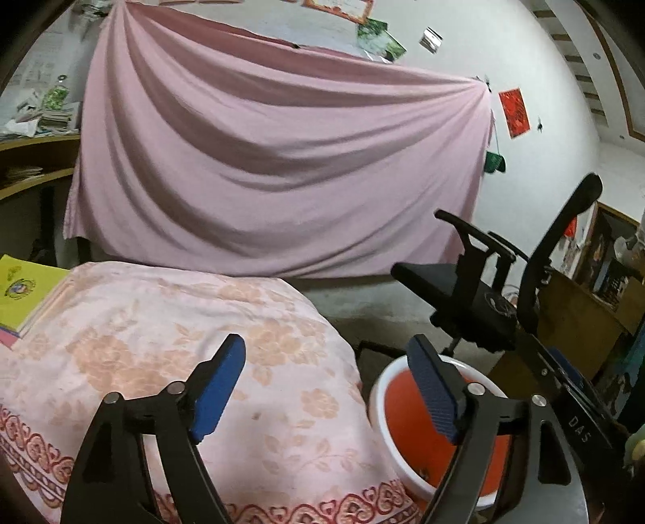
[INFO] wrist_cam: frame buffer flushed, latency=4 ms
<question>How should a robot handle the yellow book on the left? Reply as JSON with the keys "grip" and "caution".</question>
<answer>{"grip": "pinch the closed covers together at an edge", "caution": "keep it closed and avoid bending the cover or pages"}</answer>
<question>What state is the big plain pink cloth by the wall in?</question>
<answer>It is hanging spread out and draped in loose folds.</answer>
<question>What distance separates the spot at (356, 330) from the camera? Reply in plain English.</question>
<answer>From the viewpoint of this photo, the spot at (356, 330) is 1258 mm away.</answer>
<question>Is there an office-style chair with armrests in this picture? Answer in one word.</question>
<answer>Yes</answer>
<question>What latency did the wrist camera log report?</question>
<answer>4 ms</answer>
